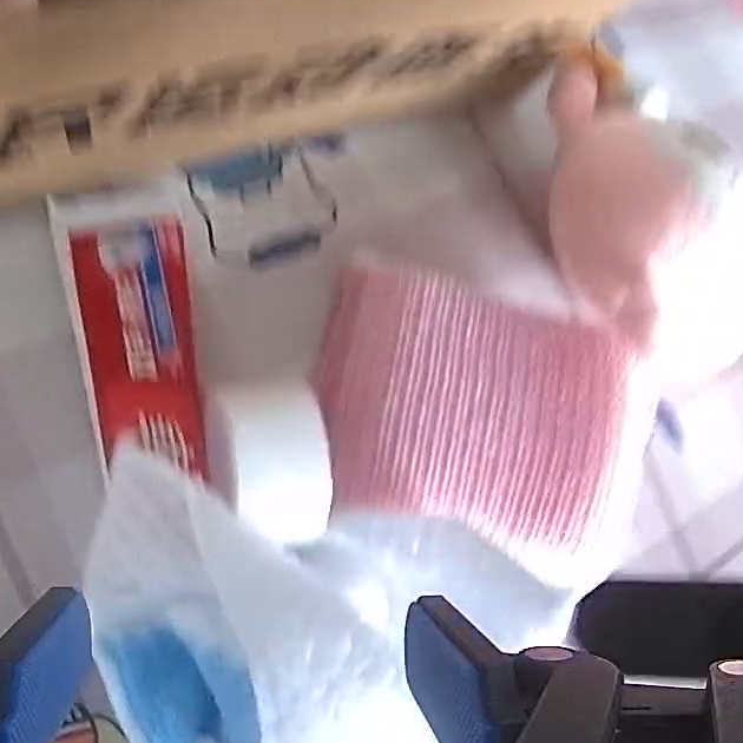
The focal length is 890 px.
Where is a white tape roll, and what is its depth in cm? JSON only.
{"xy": [276, 454], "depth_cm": 23.5}
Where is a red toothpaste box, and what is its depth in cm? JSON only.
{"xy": [143, 336], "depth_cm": 26.6}
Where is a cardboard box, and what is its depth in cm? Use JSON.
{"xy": [105, 124], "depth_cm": 22.9}
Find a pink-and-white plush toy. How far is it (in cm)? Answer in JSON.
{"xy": [636, 206], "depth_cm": 26.5}
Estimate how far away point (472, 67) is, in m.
0.27
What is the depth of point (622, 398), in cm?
27.0
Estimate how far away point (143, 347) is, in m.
0.27
